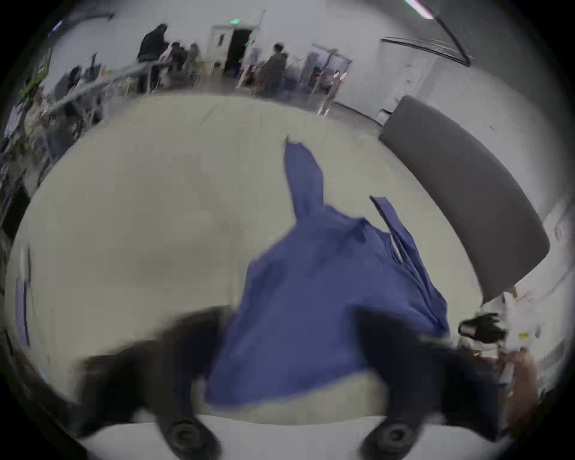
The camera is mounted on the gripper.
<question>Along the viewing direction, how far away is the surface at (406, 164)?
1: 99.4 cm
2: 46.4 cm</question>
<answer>1: 99.4 cm</answer>
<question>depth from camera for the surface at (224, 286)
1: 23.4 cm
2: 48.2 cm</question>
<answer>1: 23.4 cm</answer>
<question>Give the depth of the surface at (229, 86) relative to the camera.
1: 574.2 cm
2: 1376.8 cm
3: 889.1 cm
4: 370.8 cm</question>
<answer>4: 370.8 cm</answer>
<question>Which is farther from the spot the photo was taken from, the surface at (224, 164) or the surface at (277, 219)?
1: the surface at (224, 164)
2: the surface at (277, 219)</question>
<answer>1: the surface at (224, 164)</answer>
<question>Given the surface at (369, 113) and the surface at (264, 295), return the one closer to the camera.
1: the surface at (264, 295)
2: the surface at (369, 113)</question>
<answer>1: the surface at (264, 295)</answer>
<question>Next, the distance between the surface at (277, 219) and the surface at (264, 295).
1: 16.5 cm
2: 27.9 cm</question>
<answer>1: 16.5 cm</answer>
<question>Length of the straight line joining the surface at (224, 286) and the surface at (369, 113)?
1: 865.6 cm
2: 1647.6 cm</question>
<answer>1: 865.6 cm</answer>
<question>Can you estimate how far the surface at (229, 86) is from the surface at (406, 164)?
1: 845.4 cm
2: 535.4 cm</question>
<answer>2: 535.4 cm</answer>
